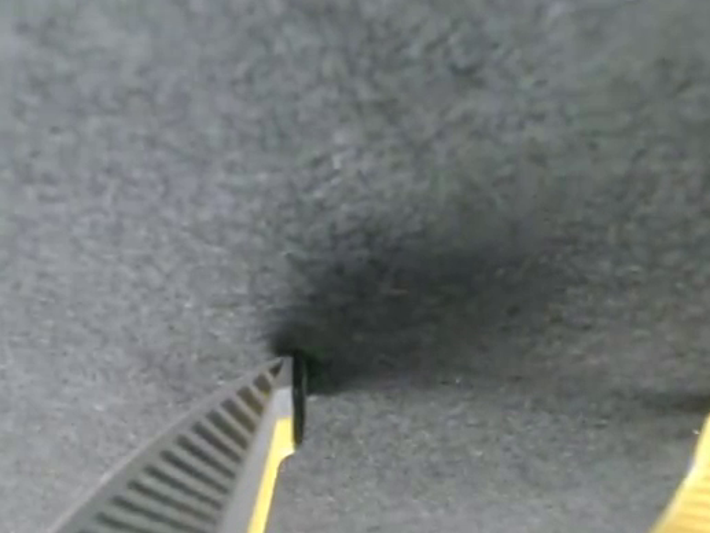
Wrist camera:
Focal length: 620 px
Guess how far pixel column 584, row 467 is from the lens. 14.3 centimeters
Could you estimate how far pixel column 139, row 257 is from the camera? 10.4 centimeters
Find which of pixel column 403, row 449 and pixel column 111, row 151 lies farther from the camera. pixel column 403, row 449
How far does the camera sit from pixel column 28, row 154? 8.8 centimeters
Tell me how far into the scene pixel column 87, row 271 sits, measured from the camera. 11.0 centimeters
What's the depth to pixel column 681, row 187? 7.8 centimeters
